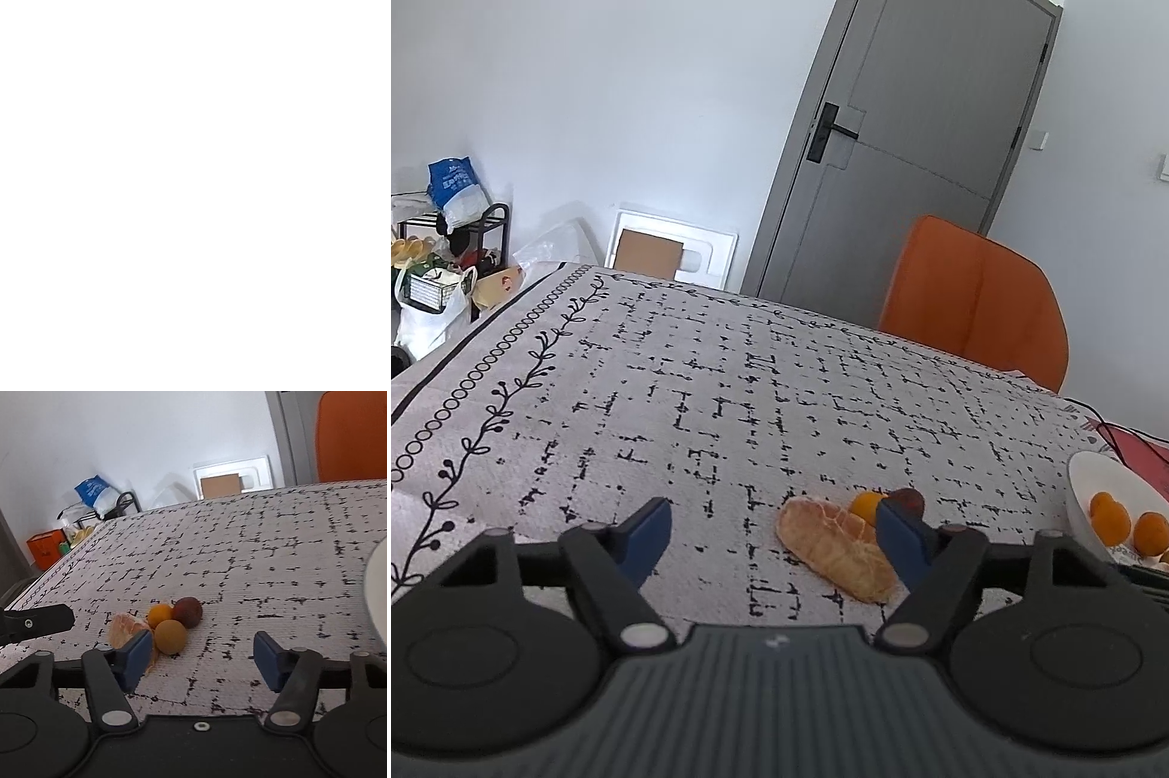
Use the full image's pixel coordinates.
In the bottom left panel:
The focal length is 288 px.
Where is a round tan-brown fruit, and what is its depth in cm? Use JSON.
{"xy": [170, 637], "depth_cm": 20.7}
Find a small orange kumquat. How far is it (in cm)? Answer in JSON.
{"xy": [159, 615], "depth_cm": 23.0}
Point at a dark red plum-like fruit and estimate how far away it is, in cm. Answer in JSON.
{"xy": [188, 612], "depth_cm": 22.5}
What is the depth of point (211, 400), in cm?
142.2
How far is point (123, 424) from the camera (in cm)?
163.0
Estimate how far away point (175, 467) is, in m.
1.719
